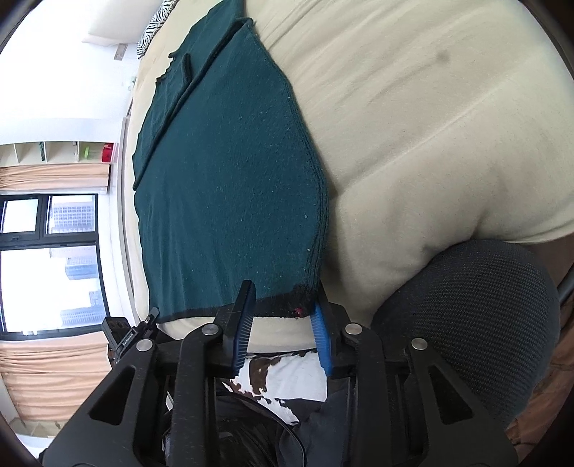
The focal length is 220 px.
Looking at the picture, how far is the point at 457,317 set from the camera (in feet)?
0.26

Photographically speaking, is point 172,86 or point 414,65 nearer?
point 414,65

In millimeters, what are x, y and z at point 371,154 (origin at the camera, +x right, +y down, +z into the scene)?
(56, -49, 126)

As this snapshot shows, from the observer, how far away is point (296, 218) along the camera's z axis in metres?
0.16

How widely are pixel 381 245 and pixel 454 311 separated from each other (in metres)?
0.06

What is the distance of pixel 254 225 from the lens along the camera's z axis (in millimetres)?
191

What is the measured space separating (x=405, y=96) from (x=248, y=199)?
0.15m

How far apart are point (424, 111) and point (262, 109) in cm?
14.2

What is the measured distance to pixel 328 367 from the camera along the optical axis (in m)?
0.07

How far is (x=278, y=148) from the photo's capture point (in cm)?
17.0

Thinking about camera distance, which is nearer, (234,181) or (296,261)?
(296,261)

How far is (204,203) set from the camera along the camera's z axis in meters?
0.25

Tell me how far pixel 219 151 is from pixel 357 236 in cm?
18.0

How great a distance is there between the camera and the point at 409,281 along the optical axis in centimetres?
12.2

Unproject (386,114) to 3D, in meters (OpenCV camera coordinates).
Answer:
(0.066, -0.074, 0.115)

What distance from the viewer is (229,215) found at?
216 millimetres

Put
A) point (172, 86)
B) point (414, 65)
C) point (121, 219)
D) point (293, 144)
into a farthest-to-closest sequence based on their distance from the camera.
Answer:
1. point (121, 219)
2. point (172, 86)
3. point (293, 144)
4. point (414, 65)
